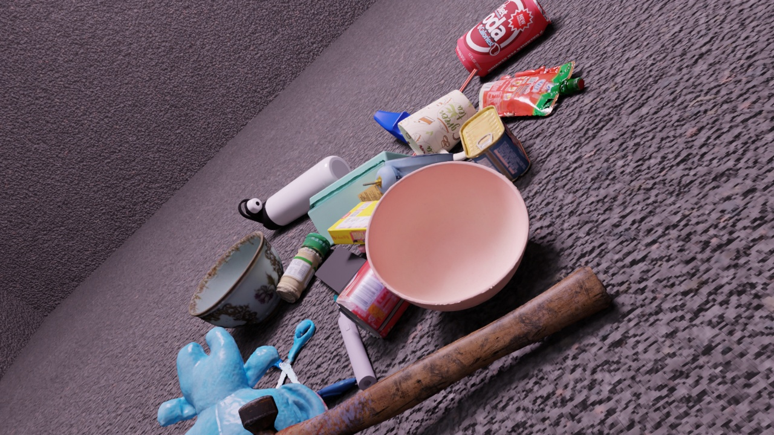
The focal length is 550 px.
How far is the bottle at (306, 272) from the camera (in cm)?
84.1
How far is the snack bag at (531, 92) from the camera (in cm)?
72.7
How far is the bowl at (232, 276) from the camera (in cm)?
86.0
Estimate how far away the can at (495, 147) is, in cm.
66.0
